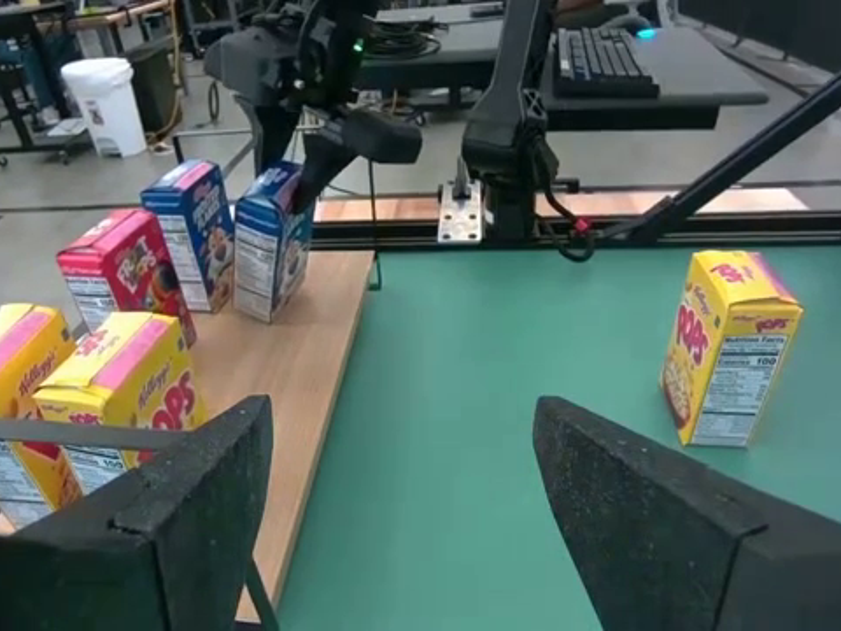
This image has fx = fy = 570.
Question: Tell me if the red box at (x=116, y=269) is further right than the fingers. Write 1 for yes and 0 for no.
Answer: 0

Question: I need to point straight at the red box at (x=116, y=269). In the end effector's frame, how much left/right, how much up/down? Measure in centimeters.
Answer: 17.8 cm to the left / 4.7 cm down

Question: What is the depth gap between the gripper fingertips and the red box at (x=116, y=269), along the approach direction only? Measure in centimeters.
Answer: 29.0 cm

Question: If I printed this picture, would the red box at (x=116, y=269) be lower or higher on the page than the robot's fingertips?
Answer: higher

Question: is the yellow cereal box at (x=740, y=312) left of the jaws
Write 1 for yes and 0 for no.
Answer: 0

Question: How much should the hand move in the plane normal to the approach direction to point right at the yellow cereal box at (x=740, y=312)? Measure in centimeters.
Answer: 22.5 cm to the right / 5.7 cm down

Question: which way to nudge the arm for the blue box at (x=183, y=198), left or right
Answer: left

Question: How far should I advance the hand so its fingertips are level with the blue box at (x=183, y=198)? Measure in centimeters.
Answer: 38.4 cm

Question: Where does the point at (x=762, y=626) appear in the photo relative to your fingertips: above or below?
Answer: below

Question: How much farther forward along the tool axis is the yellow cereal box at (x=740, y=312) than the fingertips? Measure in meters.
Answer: 0.229 m

